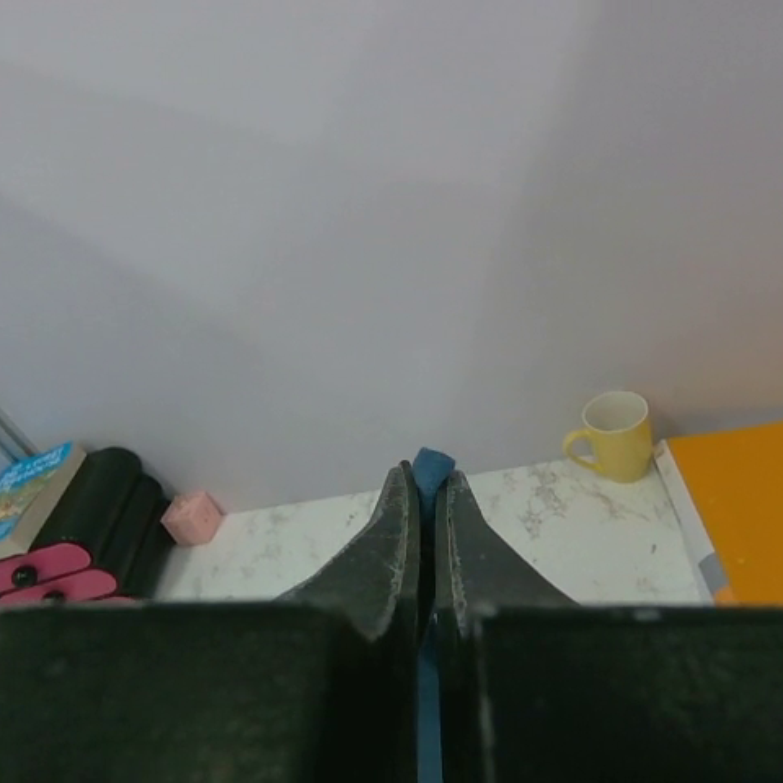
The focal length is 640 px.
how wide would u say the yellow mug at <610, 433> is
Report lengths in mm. 93 mm
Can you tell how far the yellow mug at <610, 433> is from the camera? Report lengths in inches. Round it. 31 in
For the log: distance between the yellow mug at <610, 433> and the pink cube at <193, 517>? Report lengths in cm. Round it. 65 cm
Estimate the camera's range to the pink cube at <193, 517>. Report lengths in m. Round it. 0.99 m
